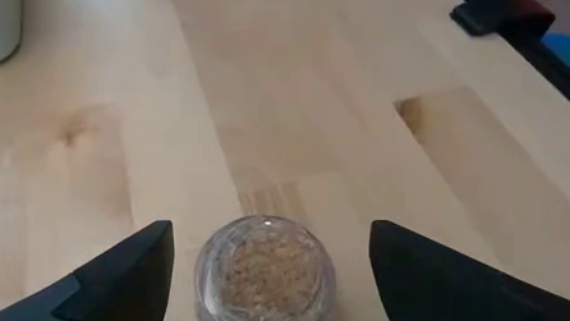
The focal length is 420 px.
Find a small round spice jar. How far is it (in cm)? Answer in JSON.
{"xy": [266, 273], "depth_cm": 10.7}
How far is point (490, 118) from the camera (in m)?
0.21
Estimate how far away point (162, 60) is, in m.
0.24
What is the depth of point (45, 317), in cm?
6.0
